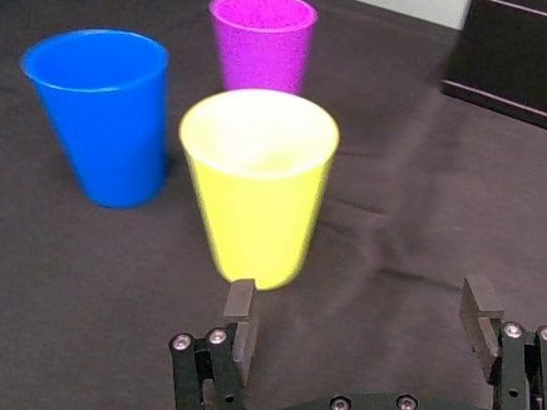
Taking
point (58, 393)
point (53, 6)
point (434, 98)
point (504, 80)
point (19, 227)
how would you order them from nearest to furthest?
point (58, 393) < point (19, 227) < point (504, 80) < point (434, 98) < point (53, 6)

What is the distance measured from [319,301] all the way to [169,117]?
0.187 meters

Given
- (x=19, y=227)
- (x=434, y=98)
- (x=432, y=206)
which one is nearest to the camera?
(x=19, y=227)

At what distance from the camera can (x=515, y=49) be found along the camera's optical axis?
34.5 cm

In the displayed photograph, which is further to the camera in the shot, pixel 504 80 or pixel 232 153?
pixel 504 80

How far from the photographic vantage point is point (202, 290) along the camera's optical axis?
0.248 metres

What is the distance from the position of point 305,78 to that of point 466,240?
0.662 feet

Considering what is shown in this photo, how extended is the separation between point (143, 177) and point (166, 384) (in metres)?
0.113

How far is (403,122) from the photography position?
36.6cm

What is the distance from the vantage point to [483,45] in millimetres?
357

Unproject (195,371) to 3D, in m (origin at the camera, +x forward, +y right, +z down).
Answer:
(0.156, -0.023, 0.051)

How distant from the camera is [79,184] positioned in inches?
11.87

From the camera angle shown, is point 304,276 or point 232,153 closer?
point 232,153

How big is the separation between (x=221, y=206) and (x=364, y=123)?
194 mm

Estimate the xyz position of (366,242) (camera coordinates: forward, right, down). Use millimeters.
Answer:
(274, 53, 21)

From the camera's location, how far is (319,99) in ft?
1.261

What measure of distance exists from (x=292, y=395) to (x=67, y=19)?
412 millimetres

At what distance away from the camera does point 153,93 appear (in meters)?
0.246

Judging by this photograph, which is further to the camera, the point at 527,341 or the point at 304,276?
the point at 304,276

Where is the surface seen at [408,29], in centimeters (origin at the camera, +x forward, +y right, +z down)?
(49.5, 14.0, -18.3)

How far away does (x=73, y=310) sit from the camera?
0.238m

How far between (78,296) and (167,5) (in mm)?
363

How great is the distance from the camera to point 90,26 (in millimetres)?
461
